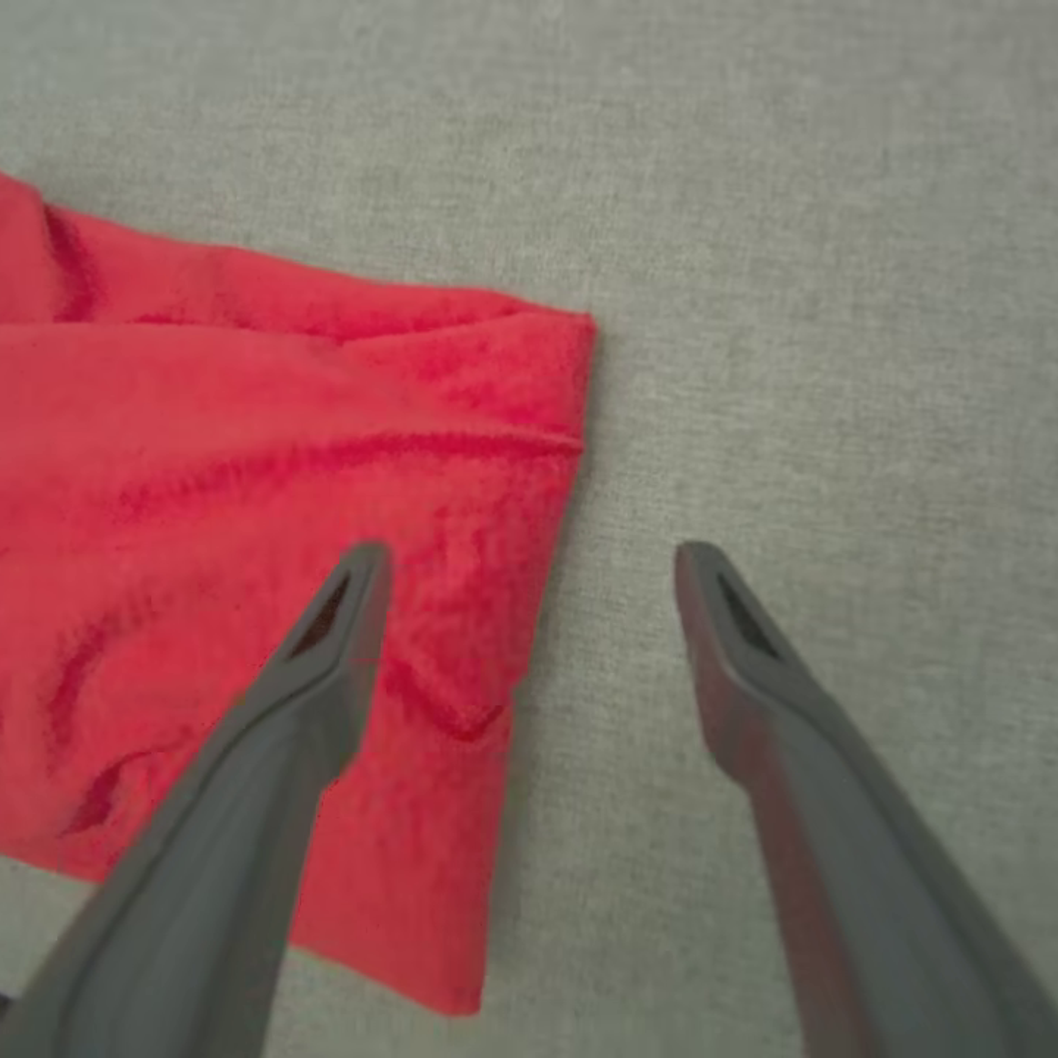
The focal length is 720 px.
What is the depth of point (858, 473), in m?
0.16
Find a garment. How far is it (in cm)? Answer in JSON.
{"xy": [102, 515], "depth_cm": 16.9}
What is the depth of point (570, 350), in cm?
16.9
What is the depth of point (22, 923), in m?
0.20
